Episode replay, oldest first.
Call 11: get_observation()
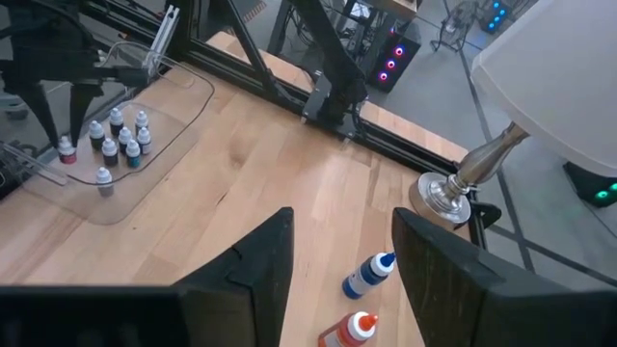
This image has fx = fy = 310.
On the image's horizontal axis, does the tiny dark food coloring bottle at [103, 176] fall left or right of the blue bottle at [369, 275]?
left

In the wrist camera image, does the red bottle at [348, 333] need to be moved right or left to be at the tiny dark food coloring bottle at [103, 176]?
left

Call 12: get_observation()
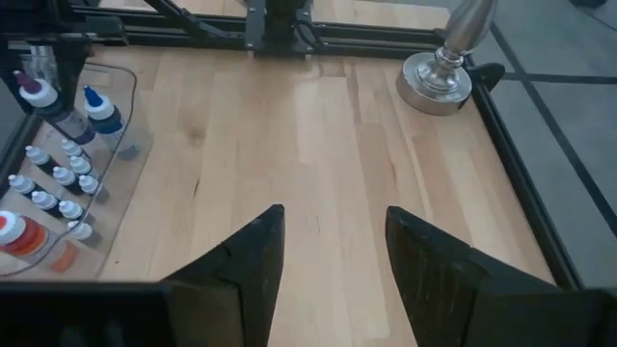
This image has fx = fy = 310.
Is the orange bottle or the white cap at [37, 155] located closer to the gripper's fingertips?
the orange bottle

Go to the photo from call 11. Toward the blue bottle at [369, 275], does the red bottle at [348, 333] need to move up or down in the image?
up

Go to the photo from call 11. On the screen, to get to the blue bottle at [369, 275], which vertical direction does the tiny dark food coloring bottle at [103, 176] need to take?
down

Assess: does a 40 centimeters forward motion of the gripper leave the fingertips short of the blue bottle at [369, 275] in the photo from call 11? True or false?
false

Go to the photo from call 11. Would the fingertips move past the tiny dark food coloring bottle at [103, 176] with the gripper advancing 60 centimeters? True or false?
true

